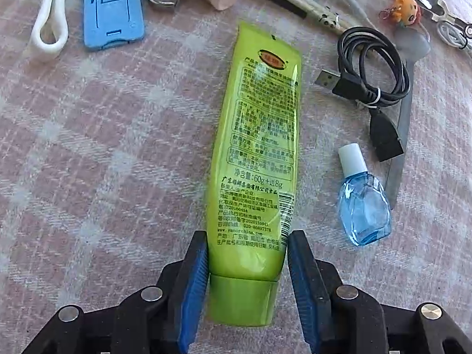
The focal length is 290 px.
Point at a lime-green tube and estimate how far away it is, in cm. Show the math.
Position in the image: (259, 128)
Opposite edges: (210, 169), (296, 184)
Size in pixels = √((296 − 210)² + (184 − 169)²) = 87 px
Physical size ≈ 3.7 cm
Depth = focal length × physical size ÷ size in pixels = 290 × 3.7 ÷ 87 = 12.3 cm
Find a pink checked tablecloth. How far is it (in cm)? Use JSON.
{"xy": [46, 152], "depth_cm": 11.6}
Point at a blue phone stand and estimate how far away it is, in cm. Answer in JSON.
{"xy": [114, 8], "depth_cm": 13.7}
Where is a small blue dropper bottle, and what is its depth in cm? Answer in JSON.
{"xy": [363, 207], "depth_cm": 13.5}
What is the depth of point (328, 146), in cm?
15.4
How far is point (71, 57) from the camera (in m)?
0.128
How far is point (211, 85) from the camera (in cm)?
14.5
